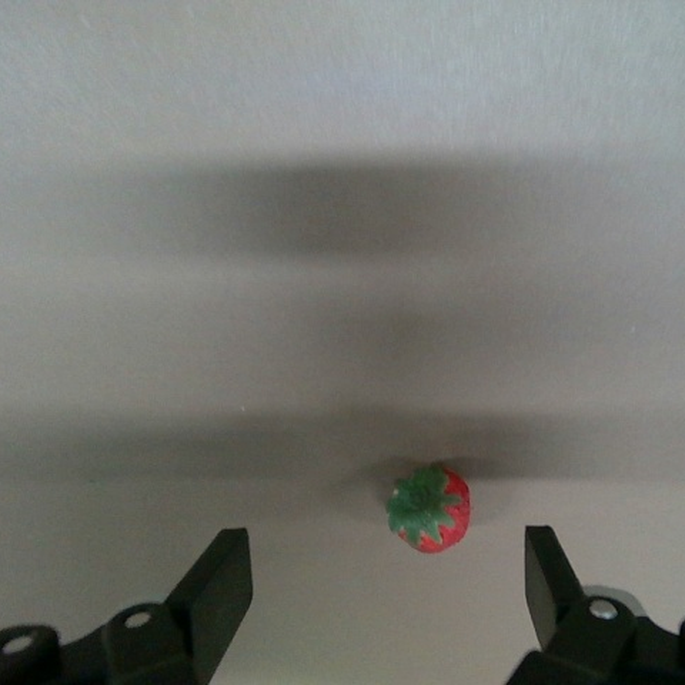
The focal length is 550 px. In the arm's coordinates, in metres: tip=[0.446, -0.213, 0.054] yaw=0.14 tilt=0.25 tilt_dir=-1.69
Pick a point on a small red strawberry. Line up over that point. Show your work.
Small red strawberry: pixel (431, 508)
Where the gripper would land: (405, 443)
Error right in the image ≈ 0.011 m
Error up in the image ≈ -0.015 m
Image right, in the arm's axes = (cos(yaw), sin(yaw)) = (cos(0.14), sin(0.14)) = (0.990, 0.140)
Image up, in the arm's axes = (-sin(yaw), cos(yaw)) = (-0.140, 0.990)
Move = error right × image right + error up × image up = 0.011 × (0.990, 0.140) + (-0.015) × (-0.140, 0.990) = (0.013, -0.013) m
Goal = tip + move = (0.446, -0.213) + (0.013, -0.013) = (0.459, -0.226) m
Distance to move = √(0.013² + (-0.013)²) = 0.018 m
Lined up before the move (within 0.02 m)? 0.018 < 0.02, so yes
